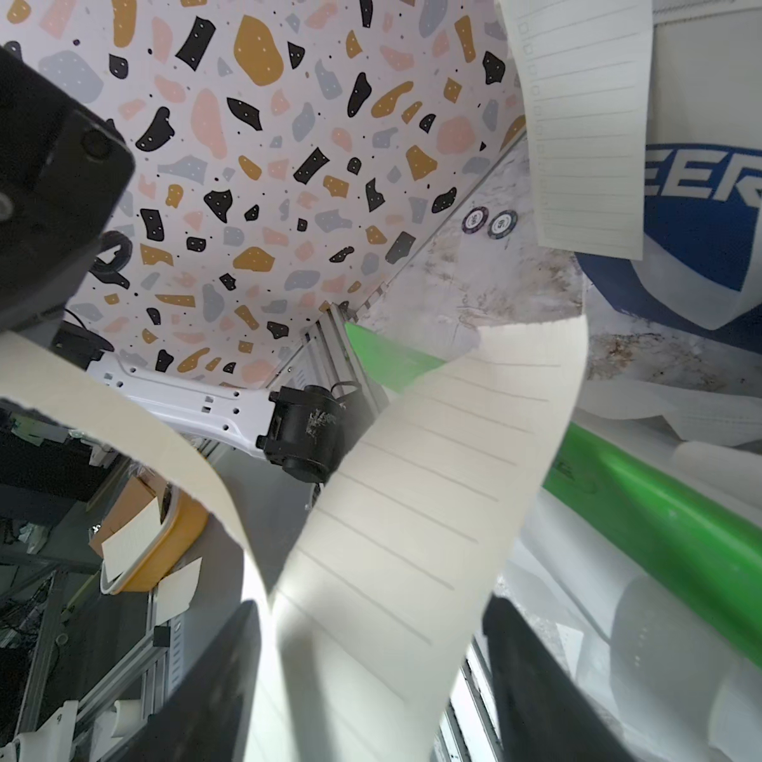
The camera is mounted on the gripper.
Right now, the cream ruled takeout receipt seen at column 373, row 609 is 0.7 centimeters from the gripper tips.
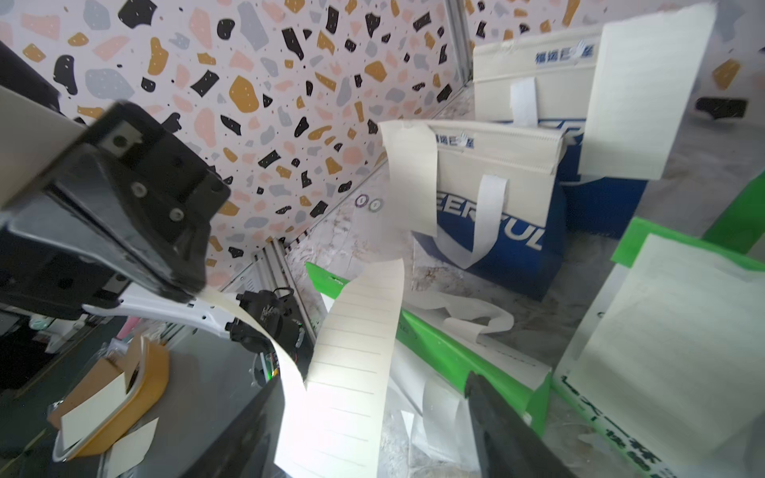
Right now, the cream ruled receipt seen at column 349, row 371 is 6.1 centimeters from the gripper tips.
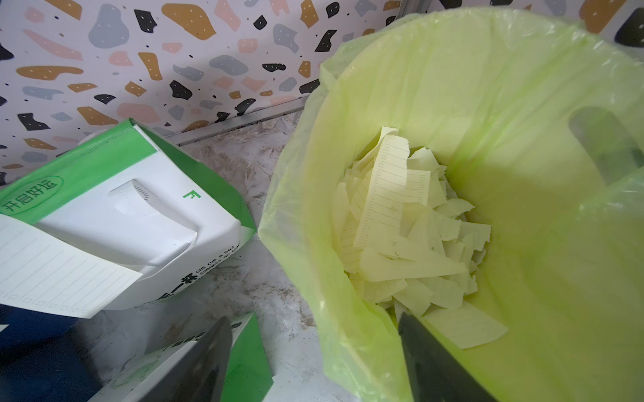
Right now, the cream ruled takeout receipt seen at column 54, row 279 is 28.0 centimeters from the gripper tips.
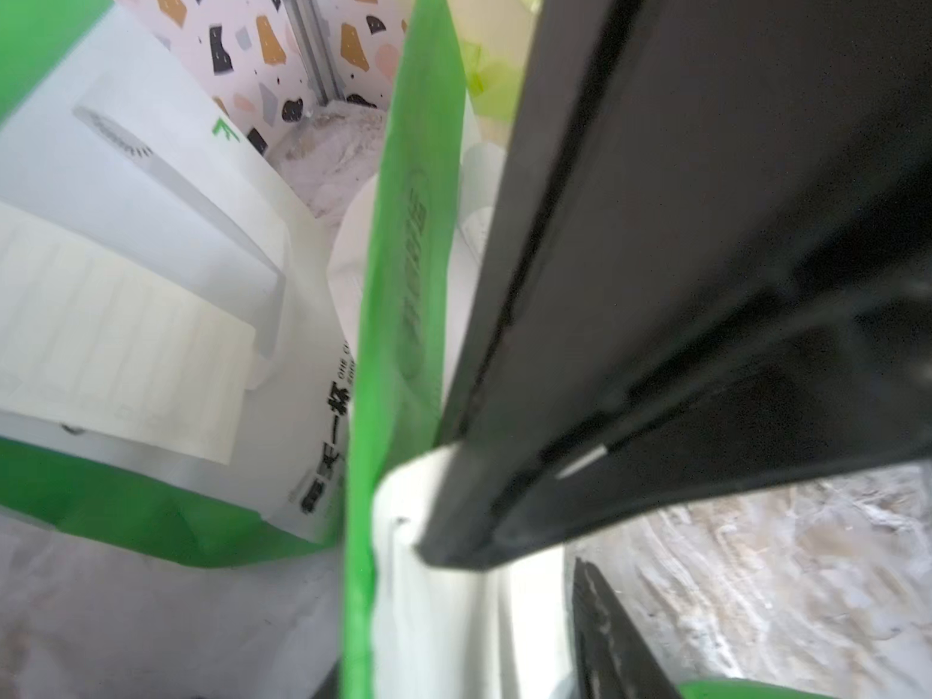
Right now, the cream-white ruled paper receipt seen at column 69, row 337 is 16.6 centimeters from the gripper tips.
